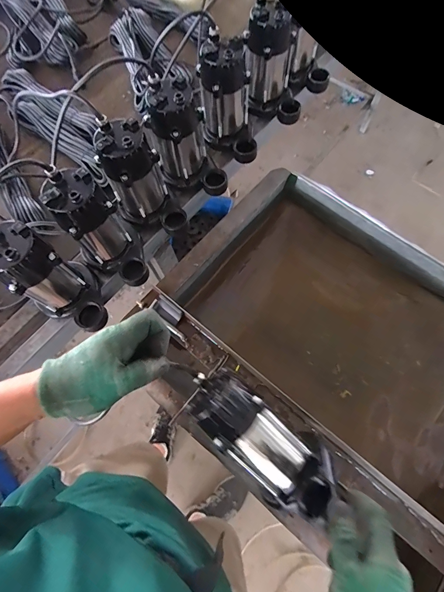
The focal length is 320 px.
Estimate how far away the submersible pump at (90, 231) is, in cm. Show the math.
Edges: (51, 172), (144, 284)
True size ~ 26.3 cm
Size in pixels = sqrt((144 - 51)**2 + (284 - 172)**2) = 146 px
Distance = focal length * true size / size in pixels = 320 * 26.3 / 146 = 57.6 cm
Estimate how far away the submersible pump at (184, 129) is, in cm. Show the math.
Edges: (167, 75), (213, 195)
True size ~ 26.2 cm
Size in pixels = sqrt((213 - 167)**2 + (195 - 75)**2) = 129 px
Distance = focal length * true size / size in pixels = 320 * 26.2 / 129 = 65.0 cm
